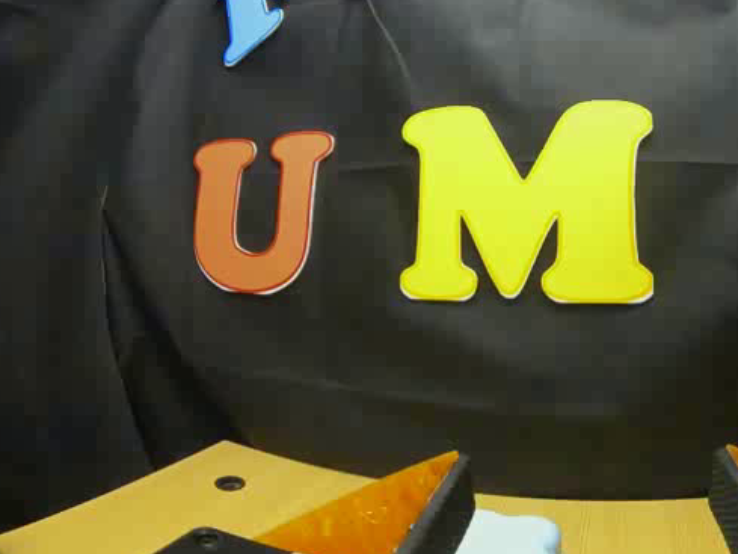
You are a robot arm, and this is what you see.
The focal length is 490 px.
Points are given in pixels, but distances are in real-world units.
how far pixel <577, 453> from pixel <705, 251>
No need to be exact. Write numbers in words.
Thirty-seven centimetres.
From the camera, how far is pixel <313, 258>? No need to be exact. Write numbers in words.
Seventy-six centimetres.
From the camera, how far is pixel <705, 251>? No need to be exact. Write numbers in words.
Forty-nine centimetres.
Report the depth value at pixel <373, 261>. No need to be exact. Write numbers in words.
Seventy-one centimetres.
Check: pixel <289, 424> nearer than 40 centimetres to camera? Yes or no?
No.
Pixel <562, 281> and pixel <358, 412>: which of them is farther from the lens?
Pixel <358, 412>.
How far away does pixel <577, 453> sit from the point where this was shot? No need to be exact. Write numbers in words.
Fifty-nine centimetres.
